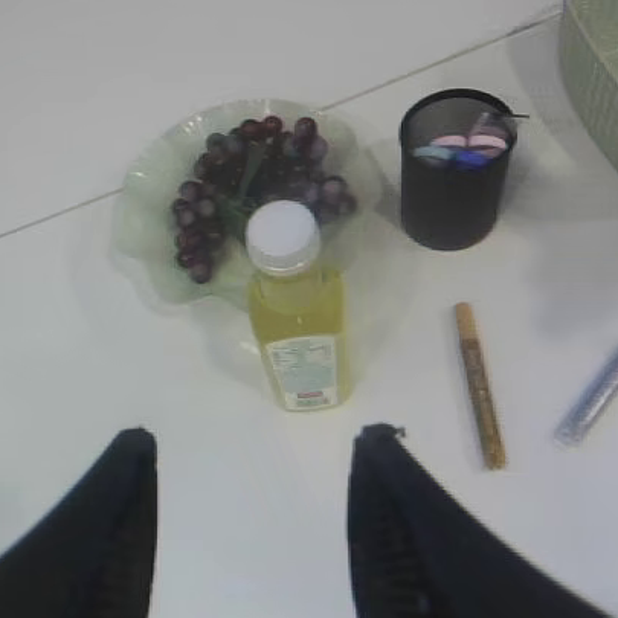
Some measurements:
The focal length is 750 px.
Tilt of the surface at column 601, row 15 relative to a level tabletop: 78°
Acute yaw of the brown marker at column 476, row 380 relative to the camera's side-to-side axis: 85°
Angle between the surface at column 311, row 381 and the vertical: 1°
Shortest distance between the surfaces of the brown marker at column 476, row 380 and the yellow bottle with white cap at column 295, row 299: 84mm
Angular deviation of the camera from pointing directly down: 29°
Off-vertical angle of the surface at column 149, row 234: 47°
